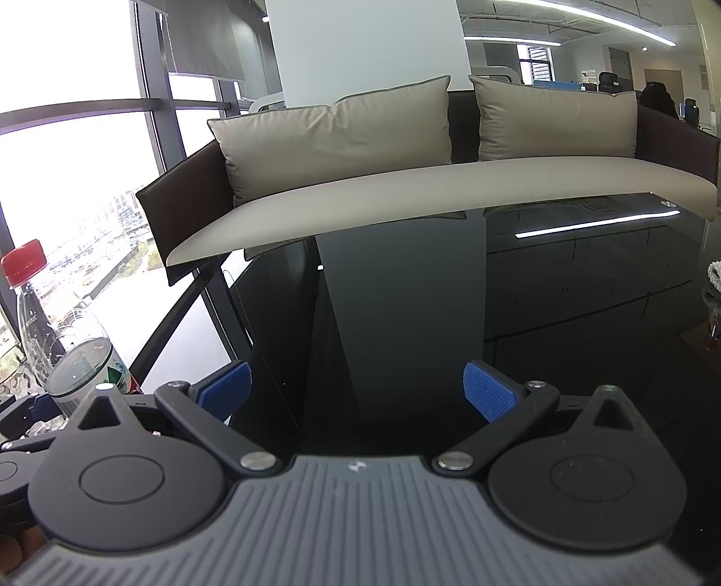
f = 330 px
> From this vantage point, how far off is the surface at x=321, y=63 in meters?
1.415 m
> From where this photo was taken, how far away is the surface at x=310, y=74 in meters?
1.439 m
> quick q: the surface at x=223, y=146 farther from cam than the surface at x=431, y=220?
yes
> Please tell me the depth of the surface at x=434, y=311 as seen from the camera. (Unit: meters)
0.347 m
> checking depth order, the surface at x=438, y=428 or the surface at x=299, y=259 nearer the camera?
the surface at x=438, y=428
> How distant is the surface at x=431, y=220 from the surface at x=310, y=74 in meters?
1.312 m
